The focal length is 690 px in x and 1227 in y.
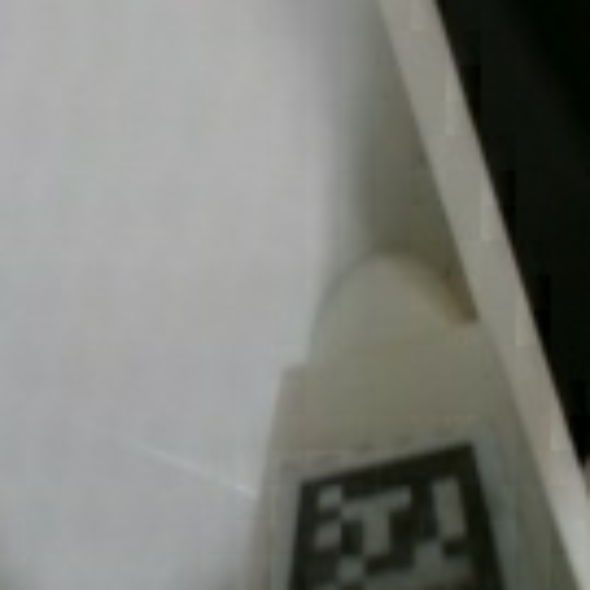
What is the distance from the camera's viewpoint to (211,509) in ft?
0.453

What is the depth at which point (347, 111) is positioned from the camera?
0.124 m

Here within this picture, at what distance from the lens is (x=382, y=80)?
4.83 inches

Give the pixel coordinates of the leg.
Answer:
[399,513]

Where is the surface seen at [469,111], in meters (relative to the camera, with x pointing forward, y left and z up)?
(0.121, -0.031, 0.018)

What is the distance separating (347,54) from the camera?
0.403 feet

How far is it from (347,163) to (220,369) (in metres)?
0.033

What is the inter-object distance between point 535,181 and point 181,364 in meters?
0.069

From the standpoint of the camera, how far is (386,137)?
0.124 metres

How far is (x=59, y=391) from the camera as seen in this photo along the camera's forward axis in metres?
0.138

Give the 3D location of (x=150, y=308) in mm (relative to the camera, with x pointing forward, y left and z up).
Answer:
(134, 27, -1)

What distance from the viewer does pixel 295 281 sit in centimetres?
13.0

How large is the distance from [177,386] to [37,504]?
32 mm

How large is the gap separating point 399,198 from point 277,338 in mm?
28

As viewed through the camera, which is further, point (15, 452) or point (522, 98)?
point (15, 452)

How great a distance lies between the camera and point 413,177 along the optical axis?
0.124 metres

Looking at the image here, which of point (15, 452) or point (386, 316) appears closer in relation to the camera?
point (386, 316)
